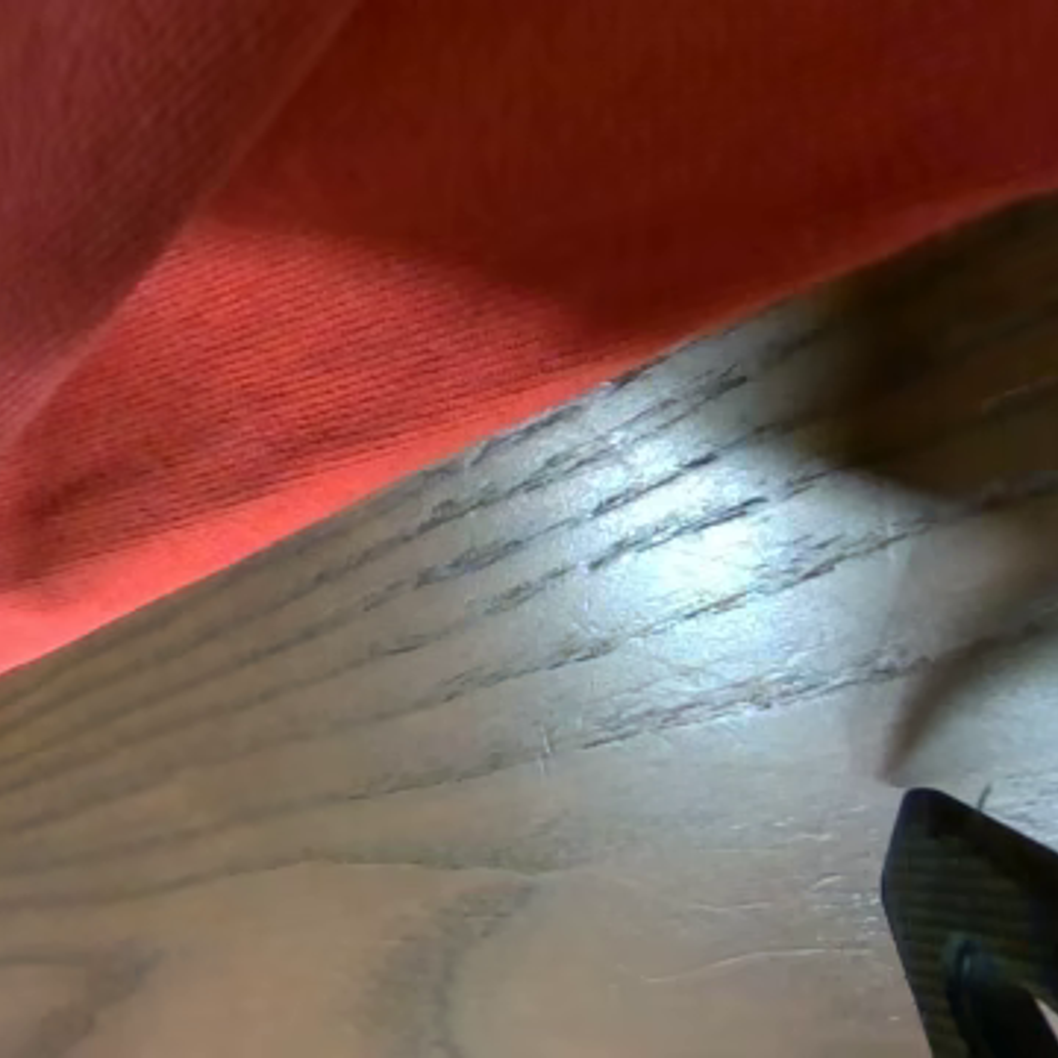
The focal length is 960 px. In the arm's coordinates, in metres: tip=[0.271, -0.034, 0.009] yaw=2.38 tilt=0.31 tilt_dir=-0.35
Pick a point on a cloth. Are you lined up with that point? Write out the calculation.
Cloth: pixel (1, 292)
Going straight down, the gripper lands at: (465, 713)
Offset right in the picture ≈ -0.046 m
Offset up in the picture ≈ 0.050 m
Picture right, in the arm's axes = (cos(yaw), sin(yaw)) = (cos(2.38), sin(2.38)) = (-0.724, 0.690)
Picture up, in the arm's axes = (-sin(yaw), cos(yaw)) = (-0.690, -0.724)
Move = offset right × picture right + offset up × picture up = -0.046 × (-0.724, 0.690) + 0.050 × (-0.690, -0.724) = (-0.001, -0.068) m
New position = tip + move = (0.271, -0.034) + (-0.001, -0.068) = (0.270, -0.102) m
Length of the move = √((-0.001)² + (-0.068)²) = 0.068 m
Lined up (within 0.02 m)? 0.068 ≥ 0.02, so no
